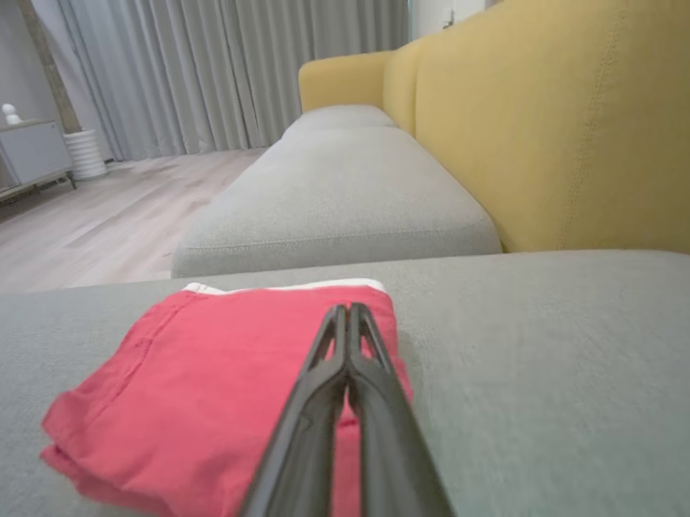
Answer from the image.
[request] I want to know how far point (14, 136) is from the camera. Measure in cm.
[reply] 215.8 cm.
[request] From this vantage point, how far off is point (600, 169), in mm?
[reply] 454 mm.
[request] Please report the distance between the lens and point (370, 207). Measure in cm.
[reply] 60.5 cm.
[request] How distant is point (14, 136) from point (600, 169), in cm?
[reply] 298.4 cm.
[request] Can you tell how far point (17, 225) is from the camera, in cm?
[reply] 197.6 cm.
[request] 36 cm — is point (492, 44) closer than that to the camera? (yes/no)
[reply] No.
